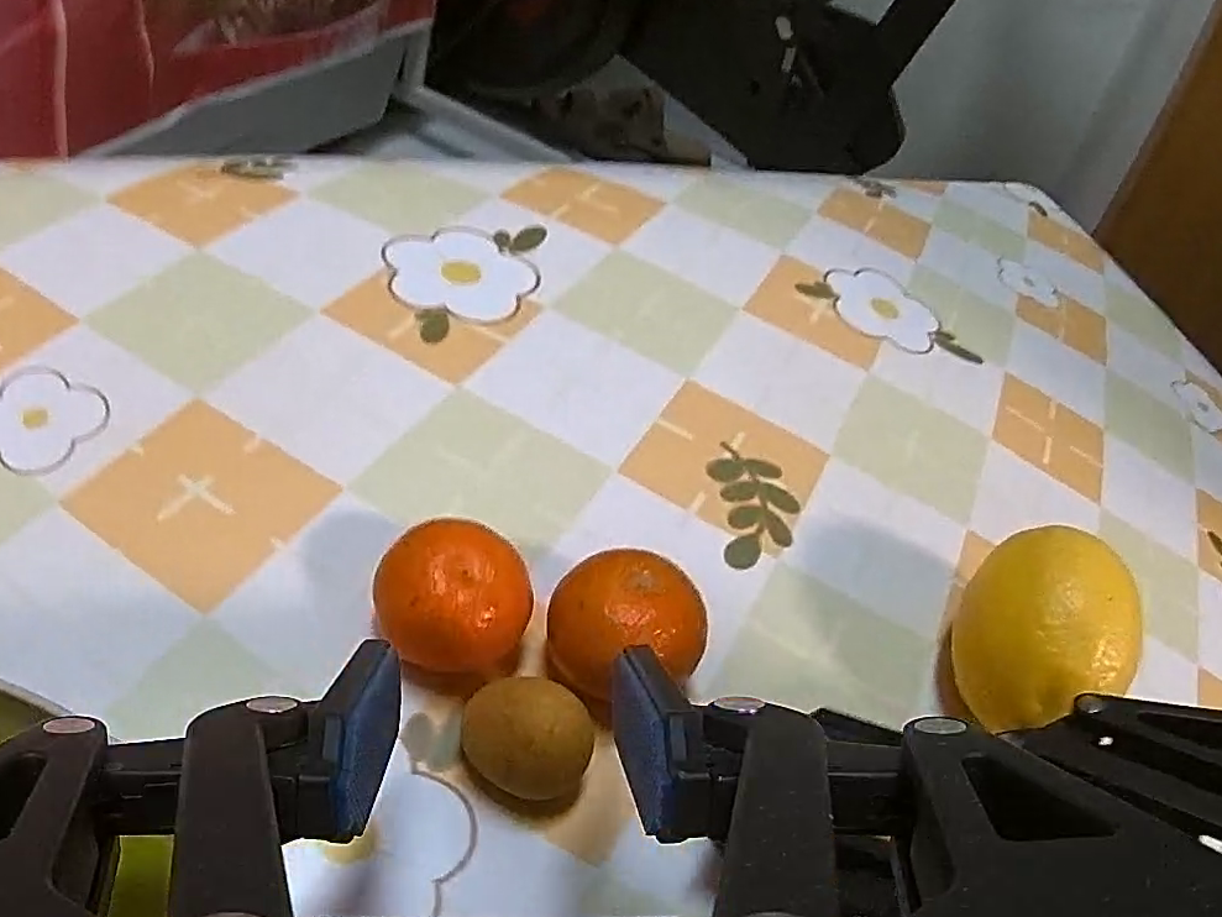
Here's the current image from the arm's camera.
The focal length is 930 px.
**Keeping the lemon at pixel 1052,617 where it is, which way must the small round brown fruit at pixel 523,734 be moved to reach it, right or left?**
Right.

**Is the small round brown fruit at pixel 523,734 narrow enough to fit in the gripper, which opens to 0.07 meters?**
Yes.

